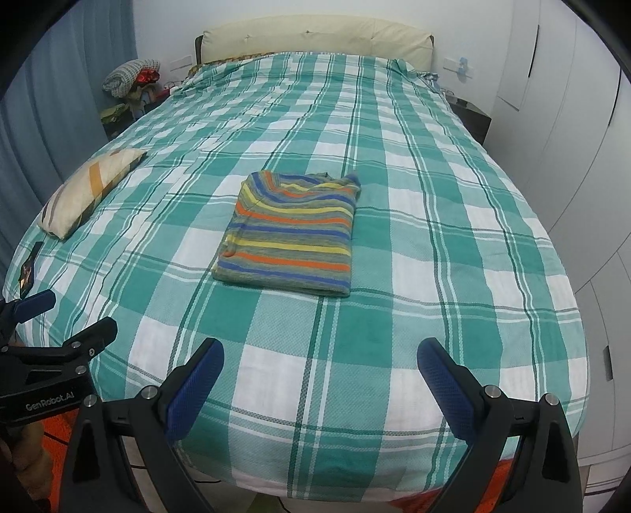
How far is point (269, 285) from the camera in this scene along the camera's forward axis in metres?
0.324

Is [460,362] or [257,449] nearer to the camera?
[257,449]

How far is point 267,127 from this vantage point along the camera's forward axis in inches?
26.14

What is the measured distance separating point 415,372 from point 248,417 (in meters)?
0.201

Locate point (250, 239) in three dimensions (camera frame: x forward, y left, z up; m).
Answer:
(0.371, 0.105, 0.049)

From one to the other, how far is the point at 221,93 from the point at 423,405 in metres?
1.600

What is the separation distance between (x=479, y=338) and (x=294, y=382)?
10.21 inches

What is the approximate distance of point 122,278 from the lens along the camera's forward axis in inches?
12.65

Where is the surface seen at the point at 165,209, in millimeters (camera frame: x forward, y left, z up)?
(425, 316, 128)

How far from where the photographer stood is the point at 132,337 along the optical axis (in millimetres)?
268

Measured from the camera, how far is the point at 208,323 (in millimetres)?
291

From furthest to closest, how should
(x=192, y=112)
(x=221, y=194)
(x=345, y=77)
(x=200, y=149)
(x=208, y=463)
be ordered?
(x=345, y=77), (x=192, y=112), (x=200, y=149), (x=221, y=194), (x=208, y=463)

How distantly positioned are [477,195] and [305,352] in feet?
1.662

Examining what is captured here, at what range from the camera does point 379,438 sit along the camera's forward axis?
215 mm

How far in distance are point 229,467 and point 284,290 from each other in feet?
0.804

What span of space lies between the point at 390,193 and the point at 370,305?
24.9 centimetres

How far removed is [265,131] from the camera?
0.643 meters

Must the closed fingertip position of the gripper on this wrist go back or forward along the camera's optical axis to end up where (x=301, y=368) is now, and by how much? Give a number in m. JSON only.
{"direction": "forward", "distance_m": 0.133}

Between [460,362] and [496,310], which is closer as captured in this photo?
[460,362]

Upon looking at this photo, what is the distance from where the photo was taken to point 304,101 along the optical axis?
0.879m

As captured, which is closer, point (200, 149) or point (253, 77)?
point (200, 149)

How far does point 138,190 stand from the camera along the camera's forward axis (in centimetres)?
47.4

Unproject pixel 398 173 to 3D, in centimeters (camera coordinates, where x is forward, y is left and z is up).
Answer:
(49.3, -18.1, 21.7)

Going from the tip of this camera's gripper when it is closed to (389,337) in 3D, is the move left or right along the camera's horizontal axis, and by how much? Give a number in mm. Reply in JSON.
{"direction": "right", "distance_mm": 89}

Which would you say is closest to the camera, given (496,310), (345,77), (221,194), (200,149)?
(496,310)

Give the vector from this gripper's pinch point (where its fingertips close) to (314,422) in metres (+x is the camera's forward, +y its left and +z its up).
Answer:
(0.097, 0.004, -0.127)

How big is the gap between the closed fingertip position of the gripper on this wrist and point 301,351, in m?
0.157
